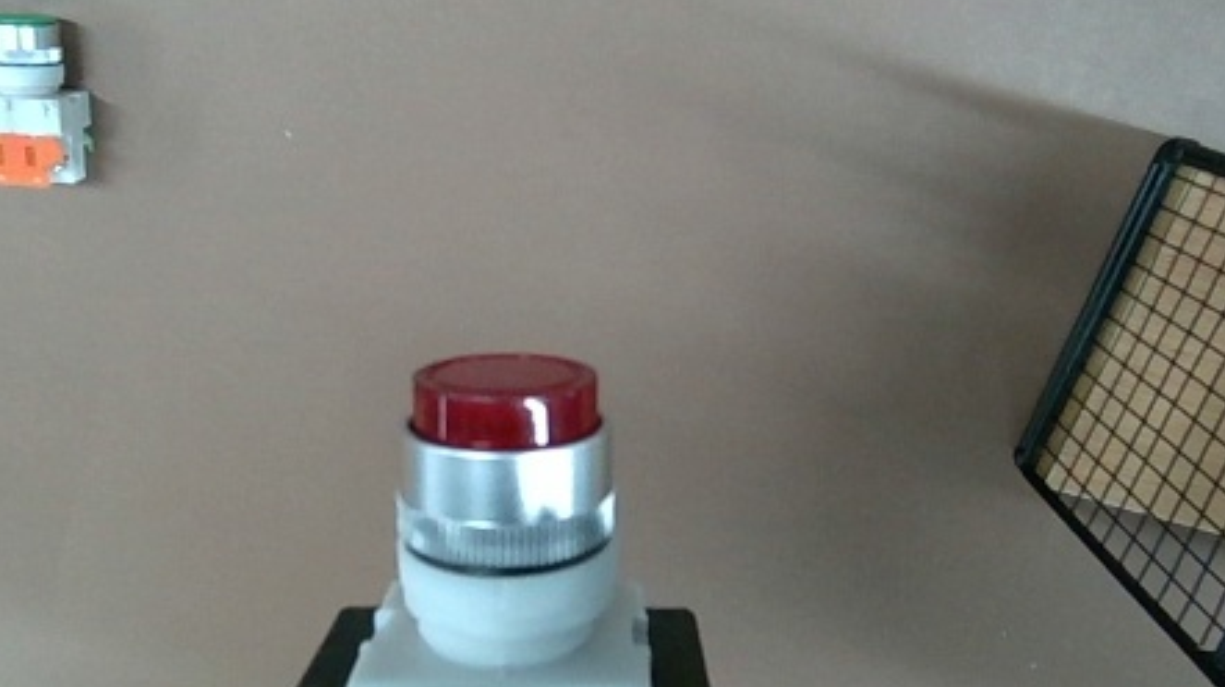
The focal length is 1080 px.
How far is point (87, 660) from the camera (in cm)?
51.3
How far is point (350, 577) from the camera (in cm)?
50.1
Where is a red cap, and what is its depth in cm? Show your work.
Position in the image: (489, 400)
Endpoints: (414, 403), (597, 403)
Apparent size = 597 - 414 = 183 px
True size ~ 2.2 cm
Depth = focal length * true size / apparent size = 1080 * 2.2 / 183 = 13.0 cm
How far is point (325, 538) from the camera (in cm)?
49.4
